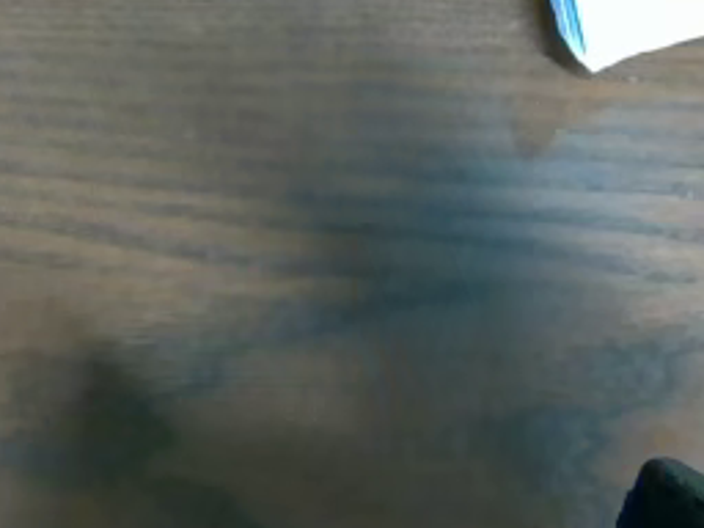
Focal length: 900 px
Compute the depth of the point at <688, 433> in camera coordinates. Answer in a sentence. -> Its depth is about 7.4 in.
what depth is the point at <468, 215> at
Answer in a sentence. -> The depth is 7.9 in.
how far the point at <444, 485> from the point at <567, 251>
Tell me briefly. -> Around 2.2 in, point to point.
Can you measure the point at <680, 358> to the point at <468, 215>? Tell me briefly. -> About 1.9 in.
